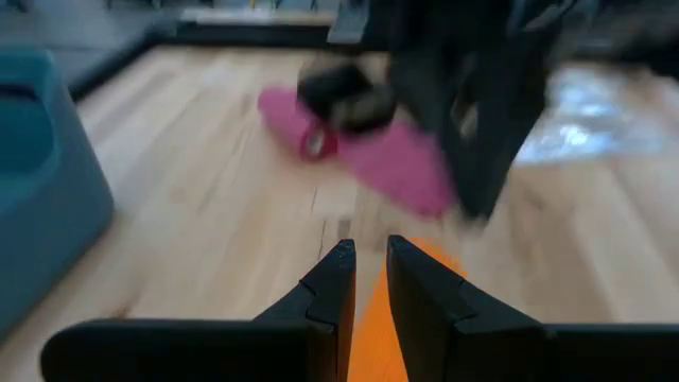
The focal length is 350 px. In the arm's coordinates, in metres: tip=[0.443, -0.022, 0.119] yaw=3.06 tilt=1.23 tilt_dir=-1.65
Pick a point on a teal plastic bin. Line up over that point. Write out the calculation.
Teal plastic bin: pixel (55, 192)
Where the gripper would land: below the picture
Offset right in the picture ≈ -0.190 m
Offset up in the picture ≈ 0.093 m
Picture right, in the arm's axes = (cos(yaw), sin(yaw)) = (cos(3.06), sin(3.06)) = (-0.997, 0.082)
Picture up, in the arm's axes = (-sin(yaw), cos(yaw)) = (-0.082, -0.997)
Move = offset right × picture right + offset up × picture up = -0.190 × (-0.997, 0.082) + 0.093 × (-0.082, -0.997) = (0.182, -0.108) m
Goal = tip + move = (0.443, -0.022) + (0.182, -0.108) = (0.625, -0.130) m
Length of the move = √(0.182² + (-0.108)²) = 0.212 m
Already lined up (within 0.02 m)? 0.212 ≥ 0.02, so no
